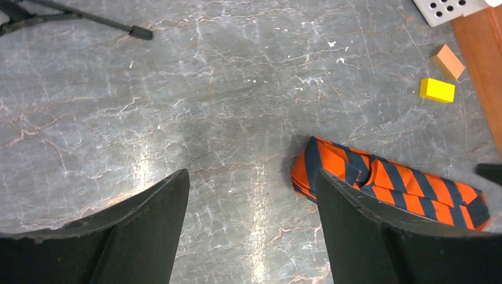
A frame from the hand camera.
To place the yellow block at x=436, y=90 at the horizontal centre of the image, should we move it left or right? Answer in JSON. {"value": "left"}
In the wrist camera's frame, what's the left/right, up/down and forward/back translation from the wooden block at x=447, y=61 to the yellow block at x=436, y=90? I need it in centimeters. Count right and up and forward as positive. Answer in JSON. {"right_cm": -1.9, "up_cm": -4.2, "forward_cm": -0.5}
if the fingers only open to 1 cm, is the yellow block at x=436, y=90 narrow enough for them? Answer in JSON. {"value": false}
Is the wooden block at x=447, y=61 narrow enough to fit in a gripper that opens to 5.7 cm? Answer in JSON. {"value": true}
